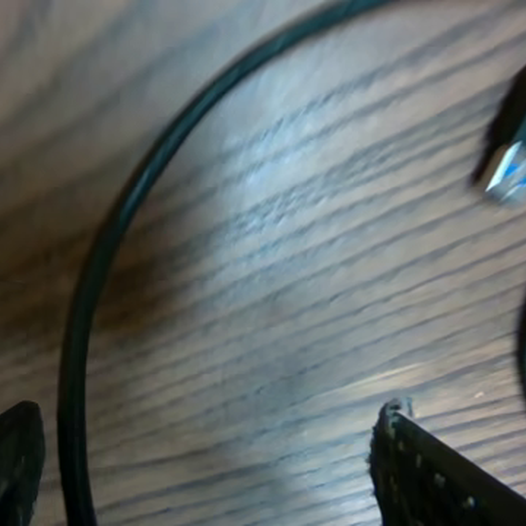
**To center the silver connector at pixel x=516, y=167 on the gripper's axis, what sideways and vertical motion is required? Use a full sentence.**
For the TCP to aim directly at the silver connector at pixel x=516, y=167, the required in-plane correction is 76 mm right and 42 mm up.

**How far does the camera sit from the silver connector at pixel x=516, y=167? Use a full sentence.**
The picture puts the silver connector at pixel x=516, y=167 at a depth of 118 mm.

